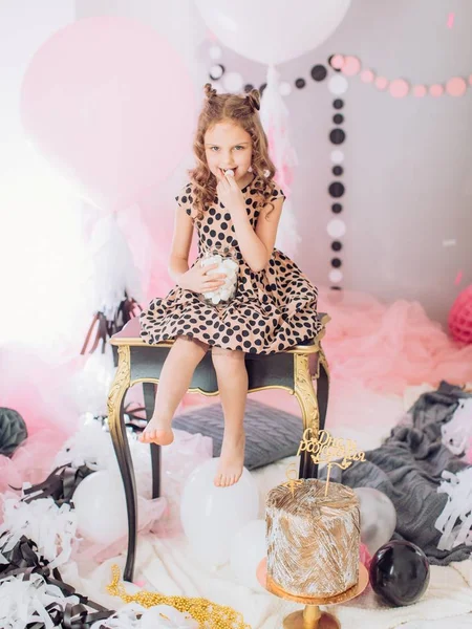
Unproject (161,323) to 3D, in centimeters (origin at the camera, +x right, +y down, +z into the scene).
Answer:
(-19, 2, 184)

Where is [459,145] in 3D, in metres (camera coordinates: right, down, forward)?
(1.19, -0.90, 3.91)

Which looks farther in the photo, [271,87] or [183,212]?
[271,87]

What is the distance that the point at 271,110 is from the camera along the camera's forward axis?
121 inches

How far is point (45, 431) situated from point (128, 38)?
4.54ft

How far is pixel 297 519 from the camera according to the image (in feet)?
4.91

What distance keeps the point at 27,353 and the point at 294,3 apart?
5.45ft

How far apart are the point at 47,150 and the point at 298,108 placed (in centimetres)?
189

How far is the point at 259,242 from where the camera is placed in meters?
1.83

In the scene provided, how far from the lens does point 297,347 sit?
5.89 feet

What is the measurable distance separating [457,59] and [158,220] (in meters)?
1.75

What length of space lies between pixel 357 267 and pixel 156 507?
2.33 meters

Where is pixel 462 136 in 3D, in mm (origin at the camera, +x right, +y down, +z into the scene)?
(1193, -939, 3900)

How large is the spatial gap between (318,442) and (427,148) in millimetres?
2660

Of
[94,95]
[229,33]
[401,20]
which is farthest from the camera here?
[401,20]

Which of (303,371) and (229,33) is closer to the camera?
(303,371)

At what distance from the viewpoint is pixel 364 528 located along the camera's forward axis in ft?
6.34

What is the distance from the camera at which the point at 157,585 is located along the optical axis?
6.24ft

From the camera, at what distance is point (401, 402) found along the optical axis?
10.4 feet

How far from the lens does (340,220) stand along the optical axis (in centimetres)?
411

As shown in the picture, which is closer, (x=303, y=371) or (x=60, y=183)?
(x=303, y=371)

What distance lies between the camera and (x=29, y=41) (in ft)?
9.59

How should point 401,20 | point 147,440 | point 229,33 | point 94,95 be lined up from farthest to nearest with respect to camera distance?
1. point 401,20
2. point 229,33
3. point 94,95
4. point 147,440
